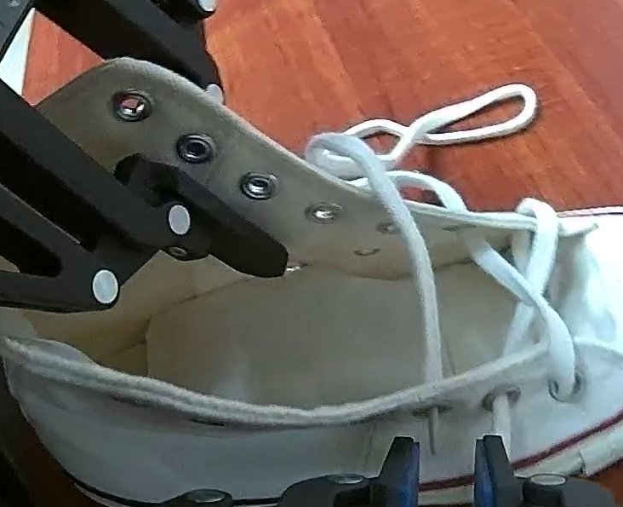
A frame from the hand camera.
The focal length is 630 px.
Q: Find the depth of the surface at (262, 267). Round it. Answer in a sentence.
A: From where the picture was taken, the surface at (262, 267) is about 18 cm away.
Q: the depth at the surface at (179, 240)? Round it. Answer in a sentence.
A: The camera is separated from the surface at (179, 240) by 15 cm.
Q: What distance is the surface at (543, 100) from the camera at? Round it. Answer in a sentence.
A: The z-distance from the camera to the surface at (543, 100) is 28 cm.
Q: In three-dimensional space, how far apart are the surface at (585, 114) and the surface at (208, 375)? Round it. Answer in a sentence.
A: Measured in 3D, the distance from the surface at (585, 114) to the surface at (208, 375) is 20 cm.
